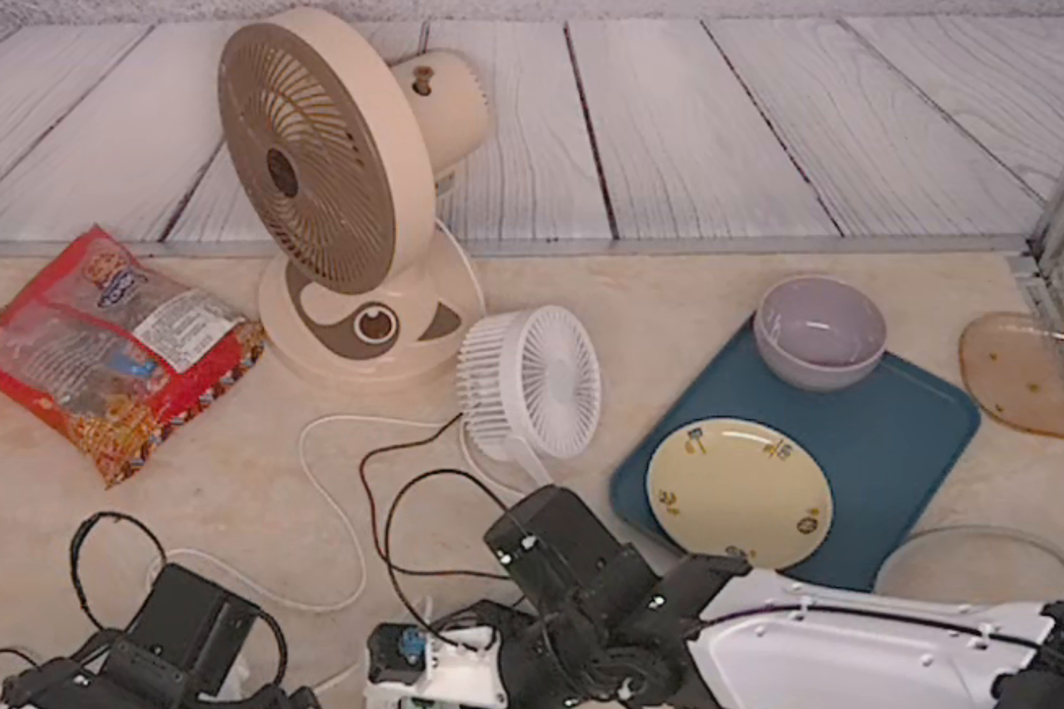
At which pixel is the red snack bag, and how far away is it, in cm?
(113, 347), 107.7 cm
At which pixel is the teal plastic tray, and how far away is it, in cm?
(892, 439), 107.6 cm
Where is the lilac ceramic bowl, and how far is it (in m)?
(812, 333), 1.118 m
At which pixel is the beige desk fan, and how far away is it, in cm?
(338, 155), 93.3 cm
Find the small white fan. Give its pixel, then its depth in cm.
(530, 383), 98.5 cm
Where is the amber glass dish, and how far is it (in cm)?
(1028, 372), 113.8 cm
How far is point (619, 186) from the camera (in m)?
1.220
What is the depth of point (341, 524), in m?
1.026
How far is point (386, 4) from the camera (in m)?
1.068
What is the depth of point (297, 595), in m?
0.990
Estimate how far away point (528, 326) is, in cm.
99.3
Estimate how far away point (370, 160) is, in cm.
90.9
